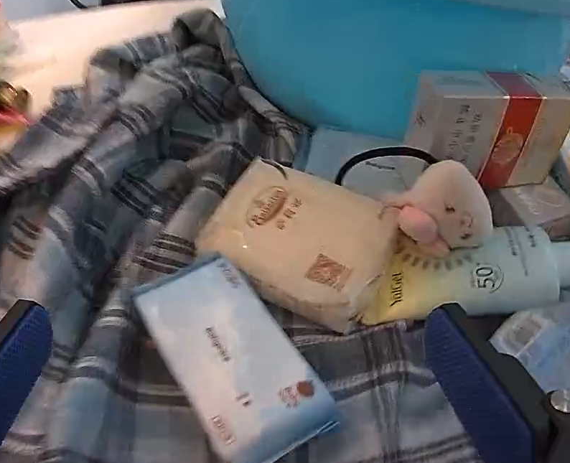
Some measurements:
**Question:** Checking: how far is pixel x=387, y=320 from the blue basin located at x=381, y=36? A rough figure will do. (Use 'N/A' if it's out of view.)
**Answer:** around 0.12 meters

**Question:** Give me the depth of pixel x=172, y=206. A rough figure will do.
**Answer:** around 0.20 meters

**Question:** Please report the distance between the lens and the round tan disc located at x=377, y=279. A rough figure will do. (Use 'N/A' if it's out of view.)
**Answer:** N/A

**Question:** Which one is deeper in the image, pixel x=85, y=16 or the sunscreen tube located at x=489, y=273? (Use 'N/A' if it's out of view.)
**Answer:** pixel x=85, y=16

